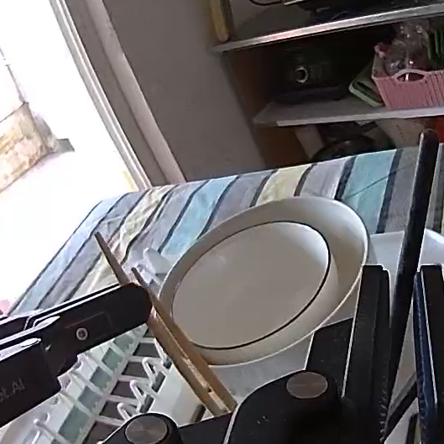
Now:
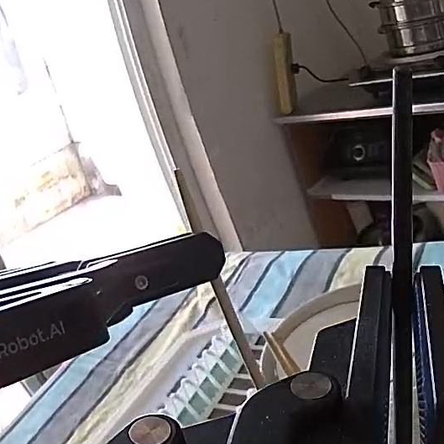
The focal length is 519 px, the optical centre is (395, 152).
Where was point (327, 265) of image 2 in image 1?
[251, 186]
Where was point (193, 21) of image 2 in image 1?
out of view
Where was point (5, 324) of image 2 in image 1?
on the gripper
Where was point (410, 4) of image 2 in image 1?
out of view
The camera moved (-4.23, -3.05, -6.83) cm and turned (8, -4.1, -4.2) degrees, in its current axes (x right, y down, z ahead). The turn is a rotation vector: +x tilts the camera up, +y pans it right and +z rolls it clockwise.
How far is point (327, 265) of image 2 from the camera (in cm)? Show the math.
Match in image 1: (251, 186)
Lens distortion: too large to triangulate
Depth ≈ 63.7 cm
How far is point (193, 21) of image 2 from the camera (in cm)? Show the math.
Match in image 1: out of view, so can't triangulate
Depth ≈ 124.8 cm
